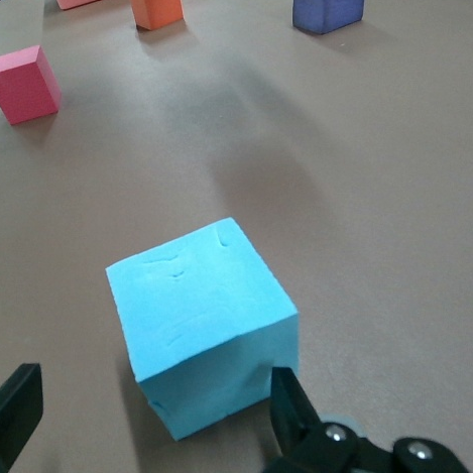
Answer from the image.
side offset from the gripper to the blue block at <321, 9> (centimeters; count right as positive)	16
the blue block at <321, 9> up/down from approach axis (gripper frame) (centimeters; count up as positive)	27
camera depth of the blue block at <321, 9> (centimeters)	43
